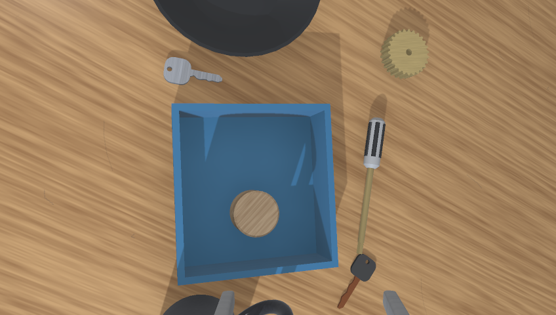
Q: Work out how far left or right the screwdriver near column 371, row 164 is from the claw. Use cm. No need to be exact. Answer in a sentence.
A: Compared with the fingertips, the screwdriver near column 371, row 164 sits off to the side by 7 centimetres to the right.
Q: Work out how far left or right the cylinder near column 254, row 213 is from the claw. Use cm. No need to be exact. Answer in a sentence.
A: Compared with the fingertips, the cylinder near column 254, row 213 sits off to the side by 3 centimetres to the left.
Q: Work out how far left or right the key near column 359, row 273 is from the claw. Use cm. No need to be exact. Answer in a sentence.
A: Compared with the fingertips, the key near column 359, row 273 sits off to the side by 6 centimetres to the right.
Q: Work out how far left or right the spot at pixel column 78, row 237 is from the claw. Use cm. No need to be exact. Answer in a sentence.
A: Compared with the fingertips, the spot at pixel column 78, row 237 sits off to the side by 16 centimetres to the left.
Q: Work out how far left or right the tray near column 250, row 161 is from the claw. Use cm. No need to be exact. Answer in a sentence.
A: Compared with the fingertips, the tray near column 250, row 161 sits off to the side by 4 centimetres to the left.
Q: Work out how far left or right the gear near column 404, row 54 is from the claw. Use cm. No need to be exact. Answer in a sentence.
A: Compared with the fingertips, the gear near column 404, row 54 sits off to the side by 10 centimetres to the right.
